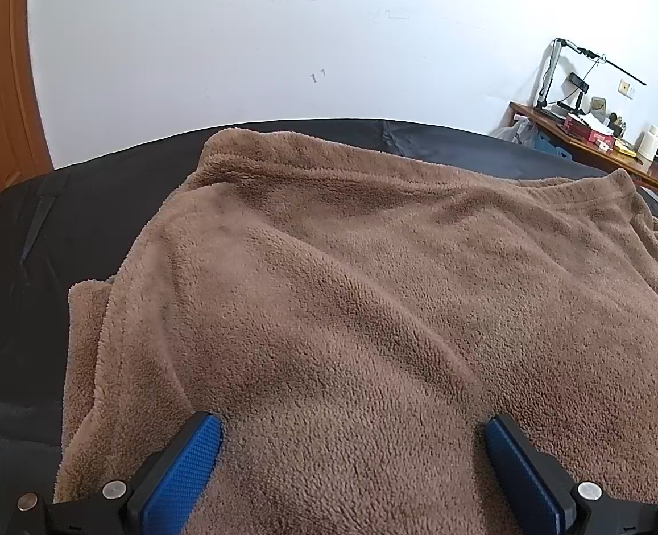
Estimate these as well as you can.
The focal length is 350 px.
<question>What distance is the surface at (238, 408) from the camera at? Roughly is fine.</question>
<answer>The surface at (238, 408) sits about 10 cm away.</answer>
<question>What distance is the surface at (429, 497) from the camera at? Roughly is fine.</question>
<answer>The surface at (429, 497) sits about 8 cm away.</answer>
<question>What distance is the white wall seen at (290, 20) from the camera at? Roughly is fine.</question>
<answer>The white wall seen at (290, 20) sits about 114 cm away.</answer>
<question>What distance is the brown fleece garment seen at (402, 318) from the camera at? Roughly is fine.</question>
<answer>The brown fleece garment seen at (402, 318) sits about 13 cm away.</answer>
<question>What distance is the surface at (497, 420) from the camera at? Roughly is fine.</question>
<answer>The surface at (497, 420) sits about 9 cm away.</answer>
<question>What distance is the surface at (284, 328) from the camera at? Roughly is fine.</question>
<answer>The surface at (284, 328) sits about 12 cm away.</answer>
